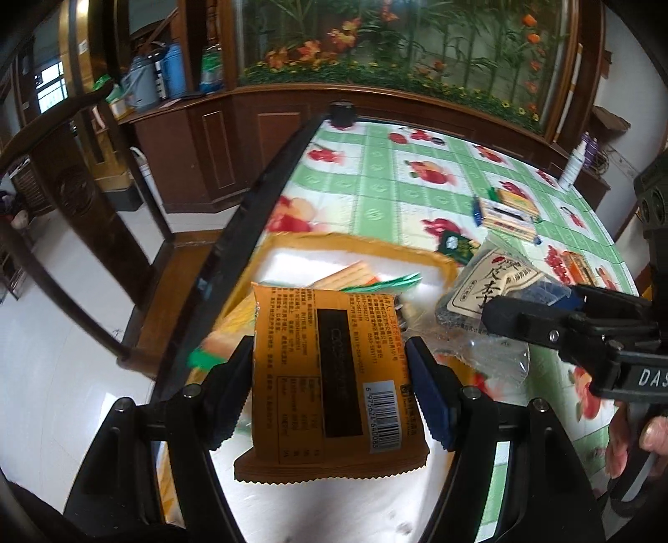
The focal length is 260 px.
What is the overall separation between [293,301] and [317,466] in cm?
7.3

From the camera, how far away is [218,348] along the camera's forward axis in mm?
154

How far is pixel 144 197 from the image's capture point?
0.500 m

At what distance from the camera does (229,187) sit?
139.1 centimetres

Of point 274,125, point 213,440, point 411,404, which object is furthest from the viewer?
point 274,125

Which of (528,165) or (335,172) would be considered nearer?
(335,172)

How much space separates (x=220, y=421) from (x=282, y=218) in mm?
258

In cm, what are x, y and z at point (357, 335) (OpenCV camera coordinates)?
(1.2, 2.7, 11.2)

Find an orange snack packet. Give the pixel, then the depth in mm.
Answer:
(326, 376), 97 mm

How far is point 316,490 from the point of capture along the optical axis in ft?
0.439

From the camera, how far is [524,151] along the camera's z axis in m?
1.009

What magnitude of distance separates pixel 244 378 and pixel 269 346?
0.055ft

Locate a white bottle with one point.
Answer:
(574,161)

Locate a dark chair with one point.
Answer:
[63,176]

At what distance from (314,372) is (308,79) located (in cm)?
130.8

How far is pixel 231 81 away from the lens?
0.949 m

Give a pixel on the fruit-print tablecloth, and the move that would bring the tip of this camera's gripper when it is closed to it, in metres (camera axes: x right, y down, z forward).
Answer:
(388, 184), offset (0.088, -0.174, 0.239)

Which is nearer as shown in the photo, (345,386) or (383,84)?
(345,386)

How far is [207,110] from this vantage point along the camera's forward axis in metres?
0.984

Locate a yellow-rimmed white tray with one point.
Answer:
(363,247)

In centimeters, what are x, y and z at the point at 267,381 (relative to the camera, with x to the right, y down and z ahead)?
(-2.5, 4.1, 9.1)

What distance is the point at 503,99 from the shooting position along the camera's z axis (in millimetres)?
889
